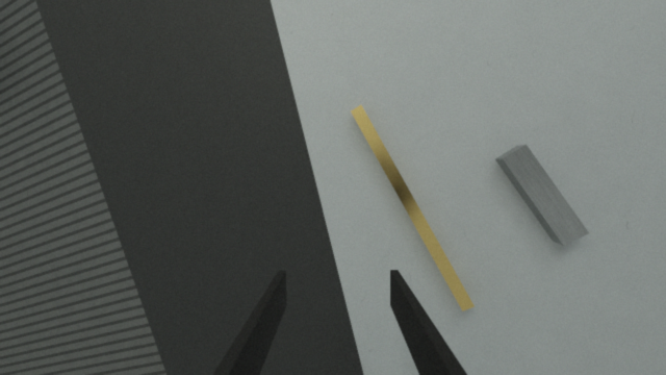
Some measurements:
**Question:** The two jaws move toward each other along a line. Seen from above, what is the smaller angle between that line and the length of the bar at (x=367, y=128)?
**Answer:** 61 deg.

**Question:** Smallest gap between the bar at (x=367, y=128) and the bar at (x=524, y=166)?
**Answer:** 0.07 meters.

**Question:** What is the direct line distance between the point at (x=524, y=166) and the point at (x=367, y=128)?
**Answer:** 0.12 meters.

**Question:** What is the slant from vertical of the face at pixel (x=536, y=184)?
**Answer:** 90 deg.

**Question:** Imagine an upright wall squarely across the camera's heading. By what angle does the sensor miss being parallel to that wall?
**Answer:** 78 deg.

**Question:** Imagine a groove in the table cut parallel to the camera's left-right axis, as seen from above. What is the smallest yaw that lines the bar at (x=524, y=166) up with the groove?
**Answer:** 55 deg.

